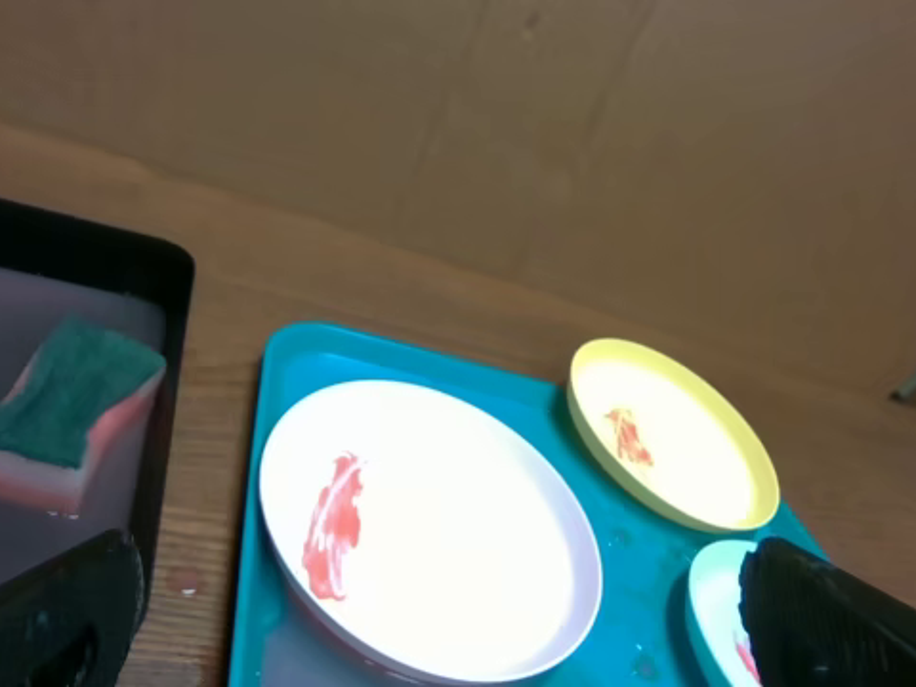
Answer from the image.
Would a gripper entering from the left border of the photo reach the turquoise tray at column 319, row 355 sooner than one entering from the right border?

yes

If I widen the canvas only on the side opposite where the sponge at column 23, row 449 lies relative to the gripper, do I extend the right or left edge?

right

